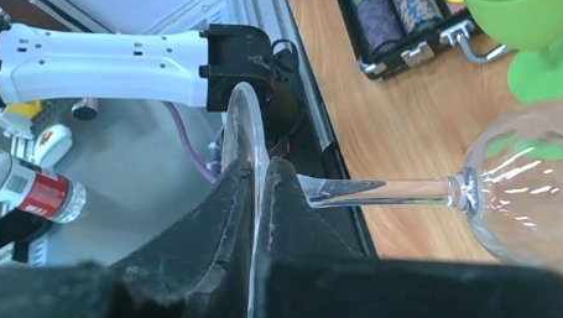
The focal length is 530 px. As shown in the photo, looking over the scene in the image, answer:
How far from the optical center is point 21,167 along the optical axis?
697mm

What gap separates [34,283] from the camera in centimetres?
3.5

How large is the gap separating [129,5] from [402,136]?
0.505m

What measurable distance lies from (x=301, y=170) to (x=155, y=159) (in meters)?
0.251

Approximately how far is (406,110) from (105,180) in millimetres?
456

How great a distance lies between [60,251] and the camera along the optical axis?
76.7cm

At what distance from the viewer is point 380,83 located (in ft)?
1.888

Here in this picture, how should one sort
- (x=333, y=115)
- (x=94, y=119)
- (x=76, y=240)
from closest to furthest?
(x=333, y=115)
(x=76, y=240)
(x=94, y=119)

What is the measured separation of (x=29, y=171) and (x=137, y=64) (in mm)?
313

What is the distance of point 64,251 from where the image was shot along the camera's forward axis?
763mm

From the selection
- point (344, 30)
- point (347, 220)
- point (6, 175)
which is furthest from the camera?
point (6, 175)

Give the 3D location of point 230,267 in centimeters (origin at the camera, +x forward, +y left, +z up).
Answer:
(8.4, 0.8, -1.7)

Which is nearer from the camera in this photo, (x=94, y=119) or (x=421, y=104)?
(x=421, y=104)

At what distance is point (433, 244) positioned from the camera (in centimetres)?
48.0

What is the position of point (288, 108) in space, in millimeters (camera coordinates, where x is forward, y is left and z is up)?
(574, -8, 56)

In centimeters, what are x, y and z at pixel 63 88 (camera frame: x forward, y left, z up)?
(48.7, 20.3, 6.6)

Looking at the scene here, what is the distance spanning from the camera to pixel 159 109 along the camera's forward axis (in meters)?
0.774

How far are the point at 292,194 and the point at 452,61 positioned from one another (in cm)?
47.0

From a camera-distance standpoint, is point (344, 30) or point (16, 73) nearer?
point (16, 73)

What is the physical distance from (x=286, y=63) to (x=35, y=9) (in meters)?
0.419

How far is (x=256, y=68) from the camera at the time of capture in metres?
0.504

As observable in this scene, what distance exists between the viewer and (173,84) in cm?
50.0

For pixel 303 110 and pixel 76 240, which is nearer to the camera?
pixel 303 110
